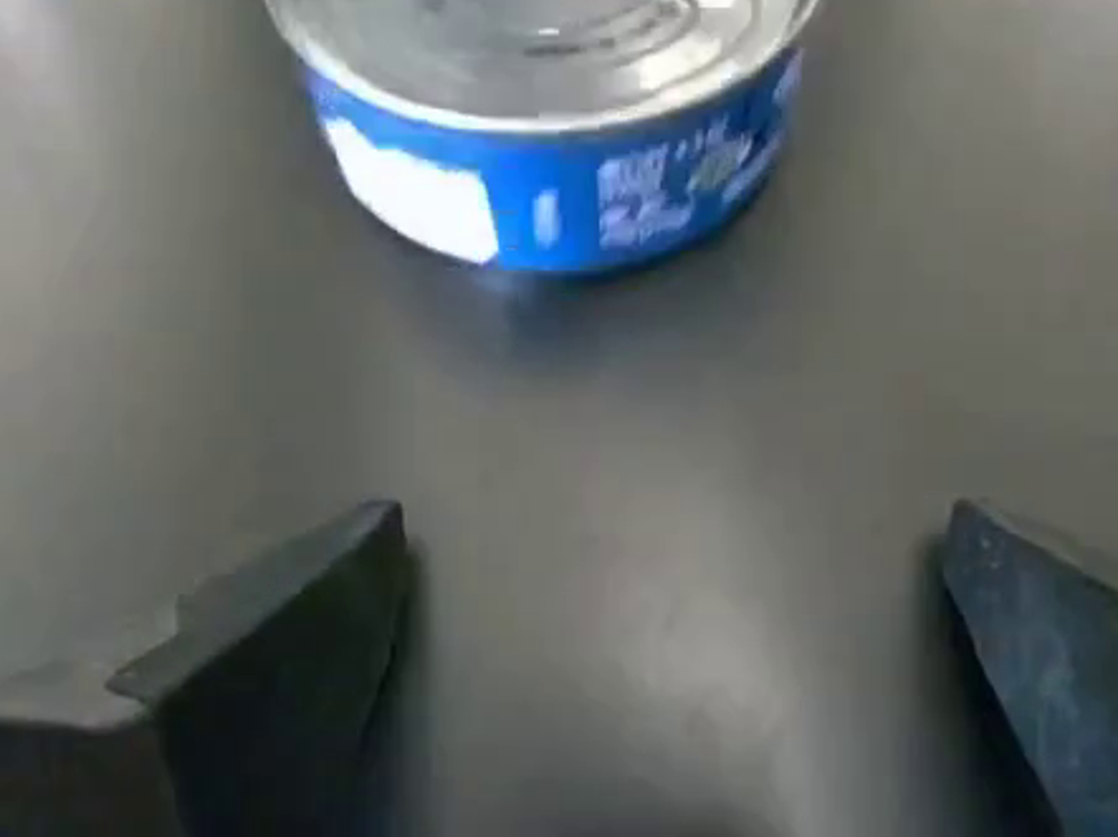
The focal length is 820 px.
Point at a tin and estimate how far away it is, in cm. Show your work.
Pixel: (552, 69)
Edge pixels: (312, 99), (790, 99)
Span in the image = 790 − 312 = 478 px
Physical span ≈ 7.2 cm
Distance = focal length × physical span ÷ span in the image = 820 × 7.2 ÷ 478 = 12.4 cm
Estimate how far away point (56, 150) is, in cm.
15.0
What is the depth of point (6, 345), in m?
0.13
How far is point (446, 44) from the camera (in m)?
0.12
